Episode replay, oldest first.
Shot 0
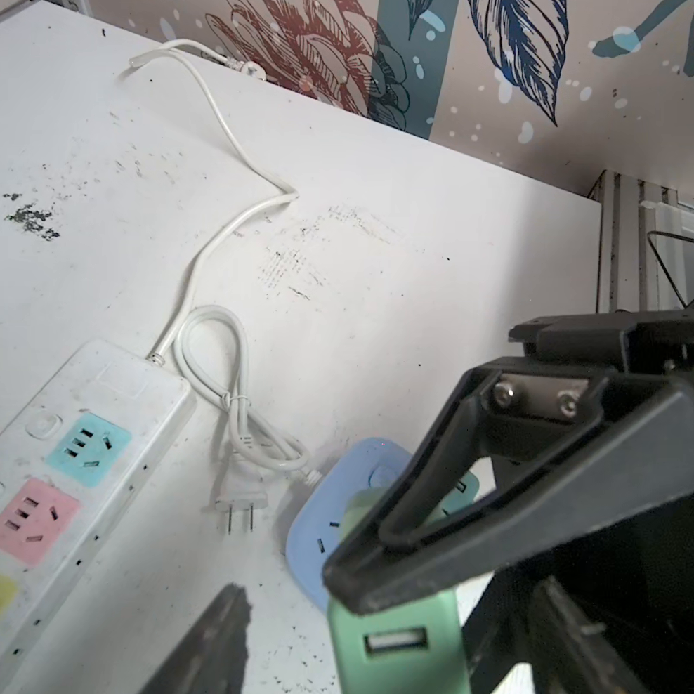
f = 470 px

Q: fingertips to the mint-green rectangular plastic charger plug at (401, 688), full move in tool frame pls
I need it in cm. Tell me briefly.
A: Head 0 centimeters to the right, 1 centimeter down and 1 centimeter back.
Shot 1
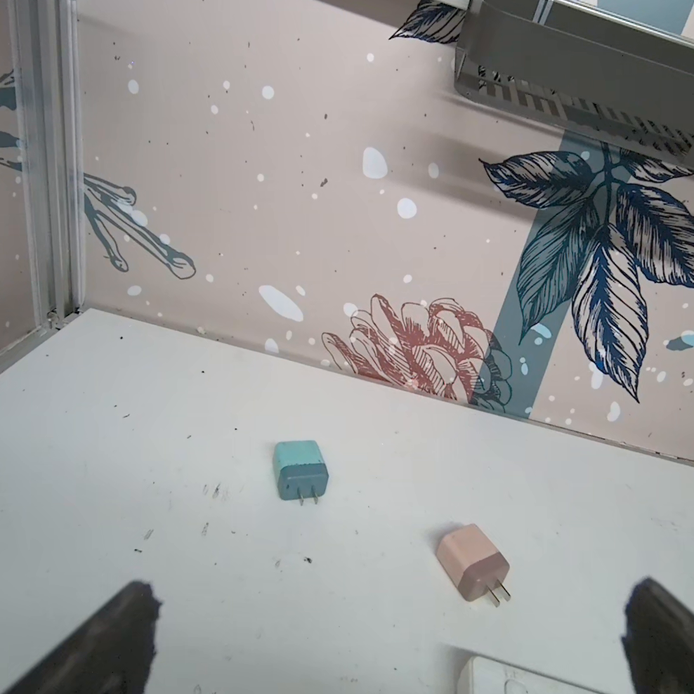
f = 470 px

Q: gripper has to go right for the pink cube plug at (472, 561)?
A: yes
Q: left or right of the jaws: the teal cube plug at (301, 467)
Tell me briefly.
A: Left.
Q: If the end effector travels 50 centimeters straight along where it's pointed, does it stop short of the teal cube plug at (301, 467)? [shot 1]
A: no
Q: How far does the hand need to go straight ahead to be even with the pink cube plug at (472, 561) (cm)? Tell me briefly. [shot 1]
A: The pink cube plug at (472, 561): 20 centimeters.
